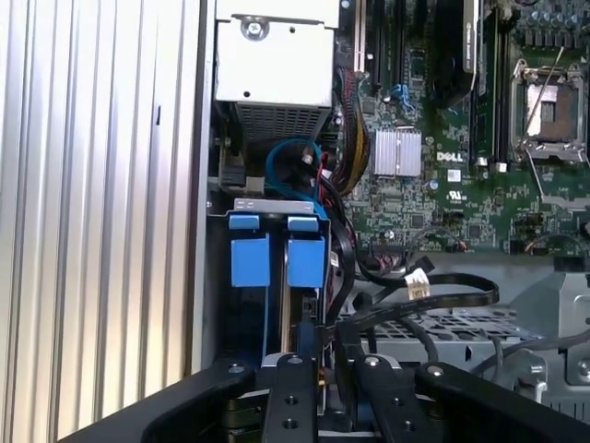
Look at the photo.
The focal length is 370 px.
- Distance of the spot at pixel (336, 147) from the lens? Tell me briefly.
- The distance between the lens and the spot at pixel (336, 147) is 12.6 in.
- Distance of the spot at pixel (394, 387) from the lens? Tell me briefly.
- The distance between the lens and the spot at pixel (394, 387) is 3.7 in.
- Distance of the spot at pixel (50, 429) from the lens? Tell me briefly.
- The distance between the lens and the spot at pixel (50, 429) is 13.2 in.
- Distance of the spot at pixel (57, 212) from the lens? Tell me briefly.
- The distance between the lens and the spot at pixel (57, 212) is 13.4 in.
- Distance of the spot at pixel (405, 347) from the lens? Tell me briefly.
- The distance between the lens and the spot at pixel (405, 347) is 10.4 in.
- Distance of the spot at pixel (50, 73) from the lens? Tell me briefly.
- The distance between the lens and the spot at pixel (50, 73) is 13.4 in.
